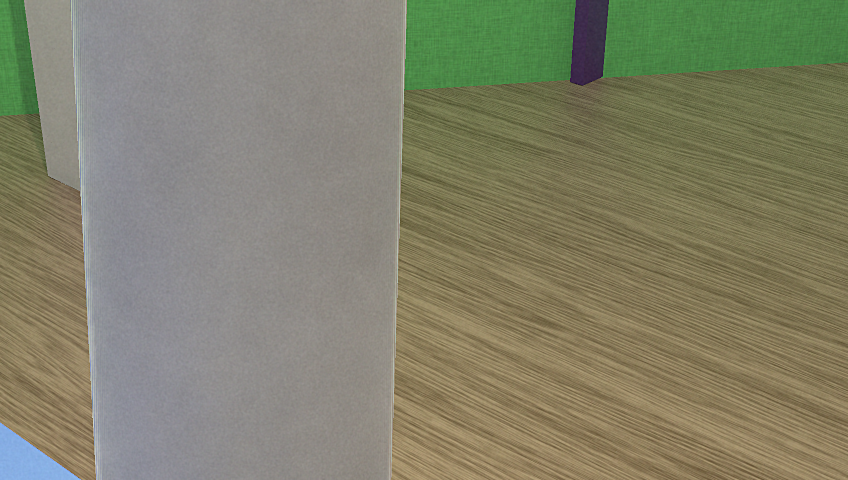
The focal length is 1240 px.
What distance separates the surface at x=272, y=359 from the camera?
about 11.3 inches
please estimate depth for the surface at x=10, y=175
about 118.7 inches
Estimate how far from the lens the surface at x=260, y=143 is.
about 10.6 inches
